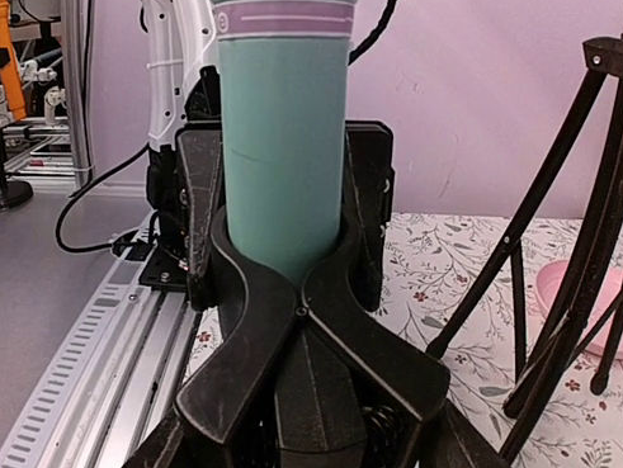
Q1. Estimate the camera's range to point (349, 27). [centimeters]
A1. 9.7 cm

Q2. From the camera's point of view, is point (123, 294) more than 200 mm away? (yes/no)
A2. yes

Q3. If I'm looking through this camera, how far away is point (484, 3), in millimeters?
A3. 607 mm

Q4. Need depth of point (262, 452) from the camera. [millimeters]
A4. 79 mm

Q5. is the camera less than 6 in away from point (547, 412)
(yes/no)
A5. no

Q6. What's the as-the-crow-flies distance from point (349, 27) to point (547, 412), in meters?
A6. 0.387 m

